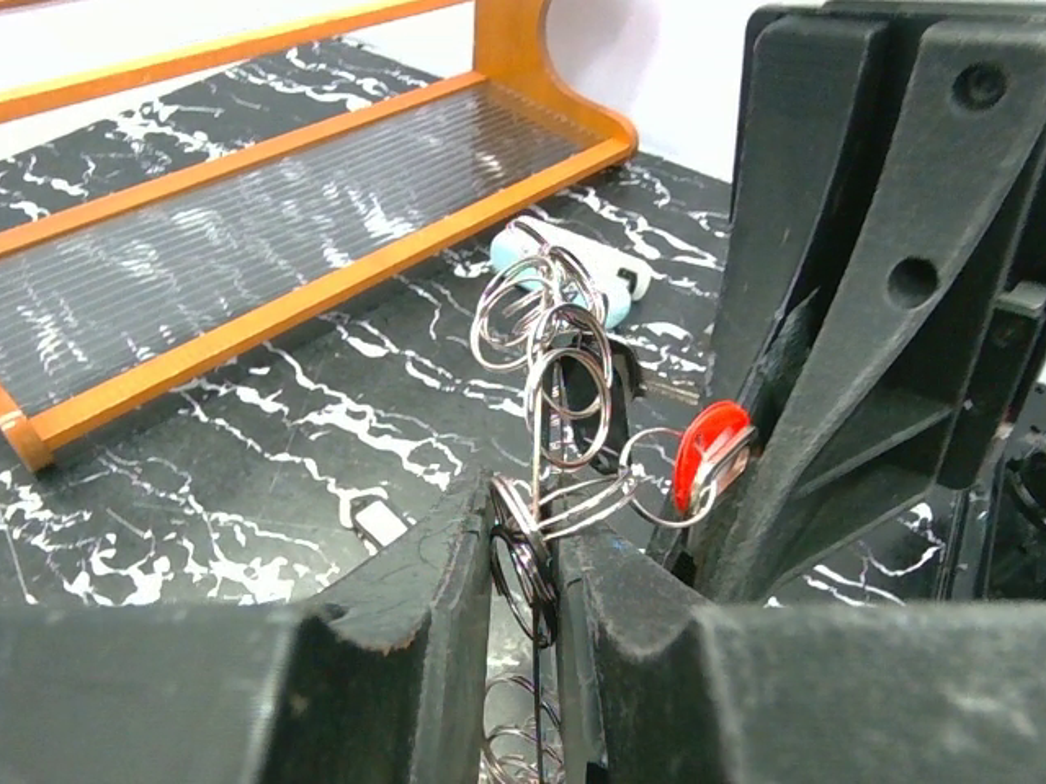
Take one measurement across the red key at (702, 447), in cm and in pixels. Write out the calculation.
True size ≈ 2.0 cm
Opposite edges: (673, 488), (735, 404)
Size in pixels = sqrt((735 - 673)^2 + (488 - 404)^2) = 104 px
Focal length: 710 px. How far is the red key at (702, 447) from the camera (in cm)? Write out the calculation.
Depth = focal length * true size / size in pixels = 710 * 2.0 / 104 = 13.7 cm
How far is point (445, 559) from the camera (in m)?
0.094
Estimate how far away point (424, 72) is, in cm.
71.3
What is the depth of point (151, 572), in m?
0.322
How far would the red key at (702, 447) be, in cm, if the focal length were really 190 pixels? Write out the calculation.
Depth = focal length * true size / size in pixels = 190 * 2.0 / 104 = 3.7 cm
